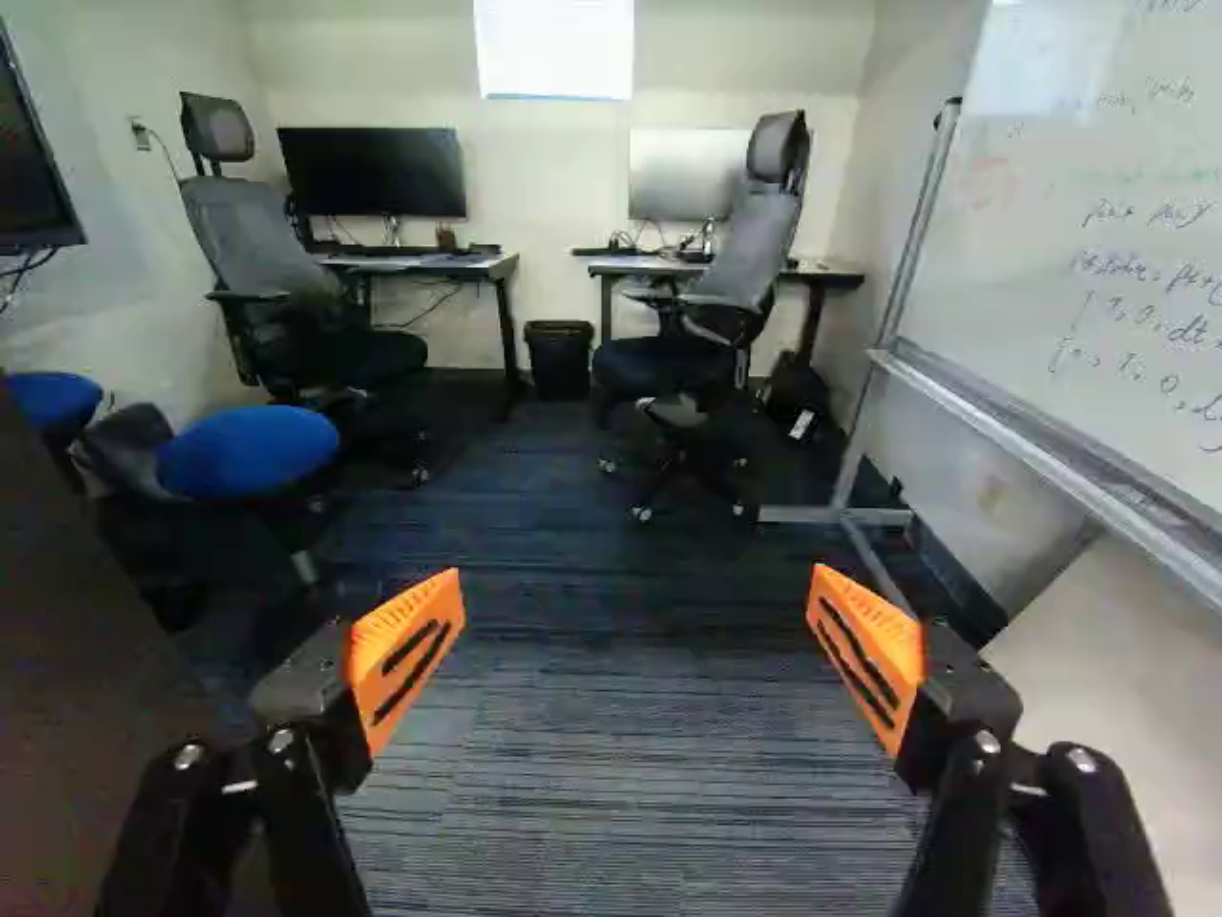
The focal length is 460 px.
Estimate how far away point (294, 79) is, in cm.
204.4
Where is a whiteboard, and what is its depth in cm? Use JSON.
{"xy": [1066, 281], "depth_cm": 74.0}
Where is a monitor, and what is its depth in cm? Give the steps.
Location: (346, 170)
Edge pixels: (289, 172), (463, 172)
Apparent size = 463 - 289 = 174 px
True size ≈ 79.8 cm
Distance from the camera = focal length × true size / apparent size = 460 × 79.8 / 174 = 211.0 cm
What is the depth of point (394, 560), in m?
1.44
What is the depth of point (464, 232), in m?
2.40
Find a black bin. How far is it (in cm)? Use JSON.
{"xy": [558, 344], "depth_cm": 245.2}
